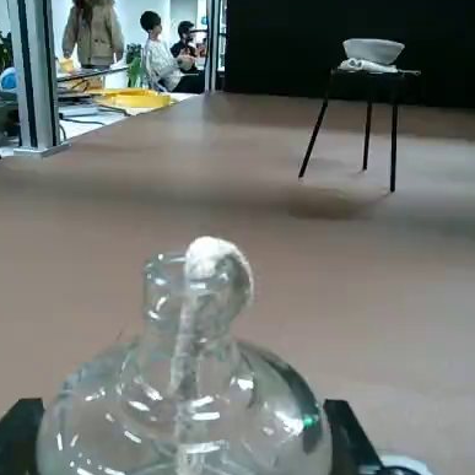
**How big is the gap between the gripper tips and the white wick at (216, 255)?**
6.4 centimetres.

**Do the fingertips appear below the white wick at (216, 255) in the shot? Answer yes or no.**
Yes.

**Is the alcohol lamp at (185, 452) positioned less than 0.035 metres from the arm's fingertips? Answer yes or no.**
No.

